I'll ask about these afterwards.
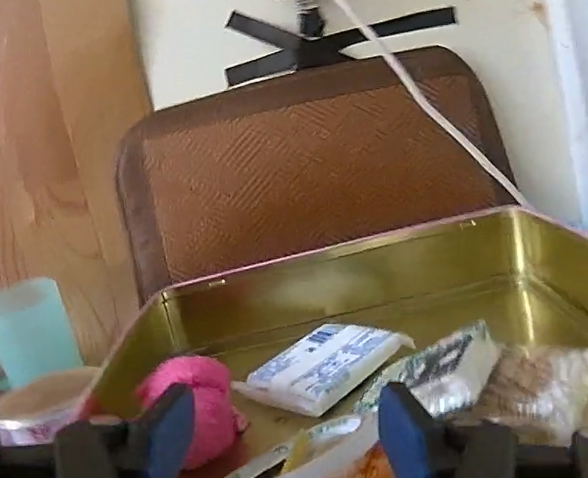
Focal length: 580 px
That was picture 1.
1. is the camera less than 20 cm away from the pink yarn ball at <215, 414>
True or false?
False.
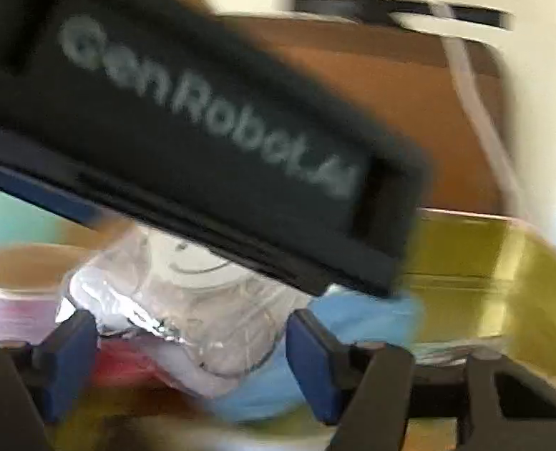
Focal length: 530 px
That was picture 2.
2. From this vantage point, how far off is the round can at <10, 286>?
Looks like 27.4 cm.
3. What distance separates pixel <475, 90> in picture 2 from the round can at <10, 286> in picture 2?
Approximately 44.1 cm.
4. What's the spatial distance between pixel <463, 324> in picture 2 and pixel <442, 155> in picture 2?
Straight line: 17.9 cm.
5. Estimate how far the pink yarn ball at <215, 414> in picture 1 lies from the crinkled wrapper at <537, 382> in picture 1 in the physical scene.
~17.3 cm
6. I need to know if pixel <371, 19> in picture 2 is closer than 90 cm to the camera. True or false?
True.
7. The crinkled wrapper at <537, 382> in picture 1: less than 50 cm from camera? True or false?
True.
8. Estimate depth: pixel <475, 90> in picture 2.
49.0 cm from the camera.
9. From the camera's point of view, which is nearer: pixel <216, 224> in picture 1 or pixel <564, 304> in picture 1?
Pixel <564, 304> in picture 1 is in front.
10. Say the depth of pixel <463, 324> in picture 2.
Approximately 39.7 cm.
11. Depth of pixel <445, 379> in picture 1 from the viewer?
About 26.8 cm.
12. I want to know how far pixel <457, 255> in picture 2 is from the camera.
44.6 cm or so.
